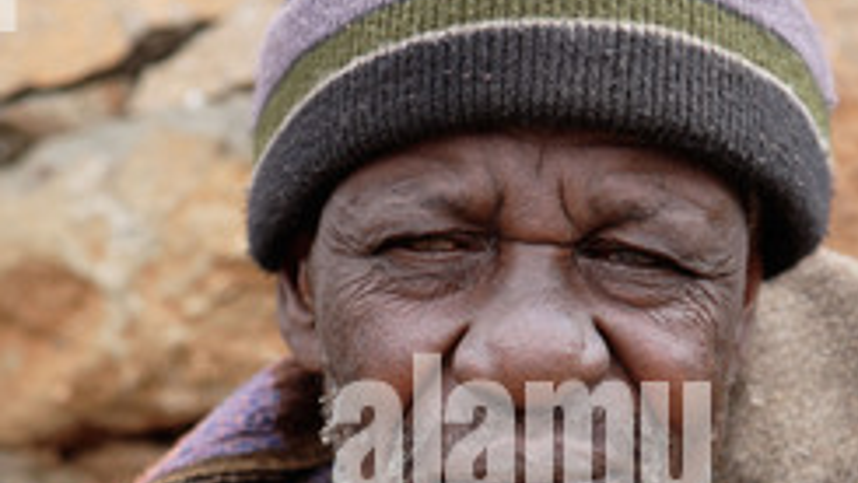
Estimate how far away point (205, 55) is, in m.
2.242
